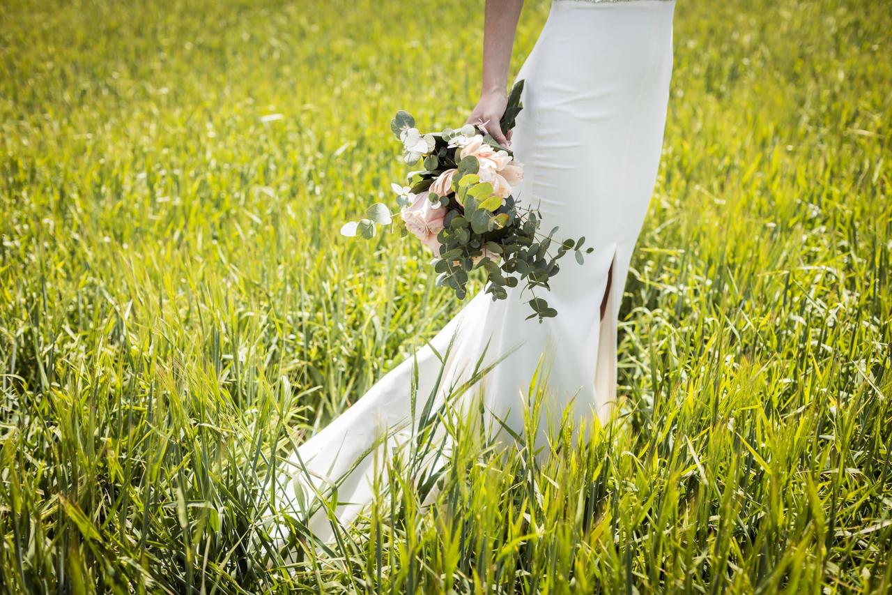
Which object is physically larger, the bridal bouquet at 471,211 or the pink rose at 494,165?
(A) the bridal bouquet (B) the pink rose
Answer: (A)
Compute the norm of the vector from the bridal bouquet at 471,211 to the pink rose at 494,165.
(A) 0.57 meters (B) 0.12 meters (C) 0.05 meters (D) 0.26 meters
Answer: (B)
